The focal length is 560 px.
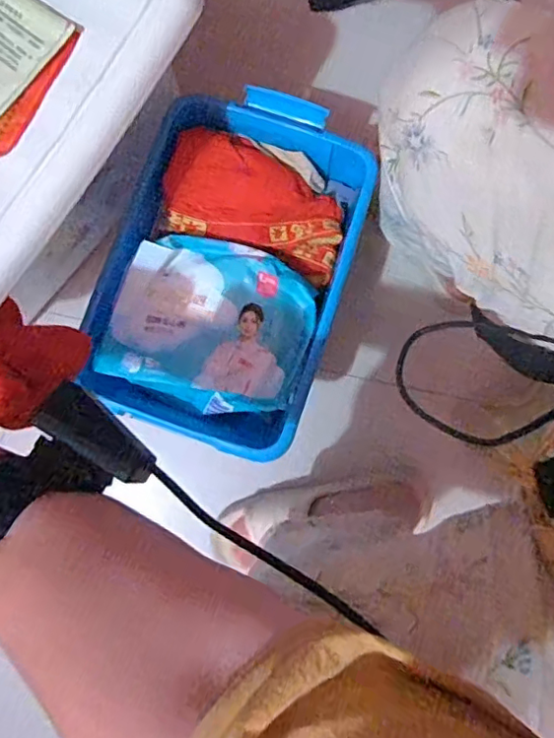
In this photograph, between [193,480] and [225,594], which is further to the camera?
[193,480]

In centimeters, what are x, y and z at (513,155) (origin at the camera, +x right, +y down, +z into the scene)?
(11.9, -10.8, 26.2)

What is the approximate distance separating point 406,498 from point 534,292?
38.3 cm

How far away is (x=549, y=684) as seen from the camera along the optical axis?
337 millimetres

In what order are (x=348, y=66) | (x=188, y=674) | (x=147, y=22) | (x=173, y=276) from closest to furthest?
1. (x=188, y=674)
2. (x=147, y=22)
3. (x=173, y=276)
4. (x=348, y=66)

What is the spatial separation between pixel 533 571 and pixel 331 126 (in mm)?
585

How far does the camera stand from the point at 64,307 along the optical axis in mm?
721

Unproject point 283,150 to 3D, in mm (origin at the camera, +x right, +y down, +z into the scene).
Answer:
(7, -232, 553)

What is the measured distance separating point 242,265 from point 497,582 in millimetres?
323

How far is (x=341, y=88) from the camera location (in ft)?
2.291

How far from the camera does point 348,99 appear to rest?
2.313 ft

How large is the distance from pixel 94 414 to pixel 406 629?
20.7cm

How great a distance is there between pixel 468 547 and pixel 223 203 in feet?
1.176

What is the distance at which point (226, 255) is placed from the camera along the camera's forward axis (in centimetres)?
53.1

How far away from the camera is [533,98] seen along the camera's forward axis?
249 millimetres

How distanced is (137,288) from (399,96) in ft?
1.078

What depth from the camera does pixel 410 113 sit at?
0.885 ft

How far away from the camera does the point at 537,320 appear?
1.200ft

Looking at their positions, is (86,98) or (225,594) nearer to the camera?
(225,594)

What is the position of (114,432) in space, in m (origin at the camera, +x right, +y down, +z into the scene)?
(-0.092, 0.031, 0.338)

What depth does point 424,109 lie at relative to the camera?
0.263 metres

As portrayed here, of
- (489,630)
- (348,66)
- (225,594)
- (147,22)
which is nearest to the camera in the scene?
(225,594)

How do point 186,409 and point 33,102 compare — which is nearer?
point 33,102
